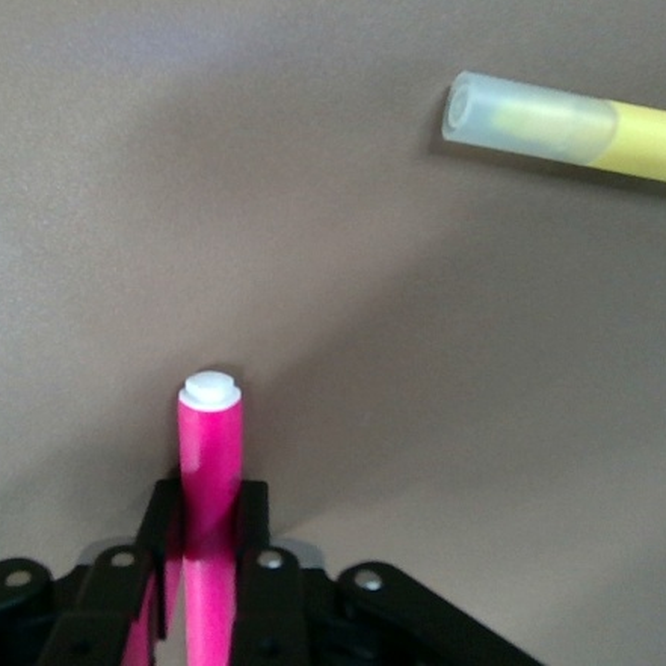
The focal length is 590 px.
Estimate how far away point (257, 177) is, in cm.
14.2
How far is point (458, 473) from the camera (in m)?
0.163
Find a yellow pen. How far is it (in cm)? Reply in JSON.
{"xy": [496, 114], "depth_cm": 13.3}
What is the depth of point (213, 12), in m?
0.134
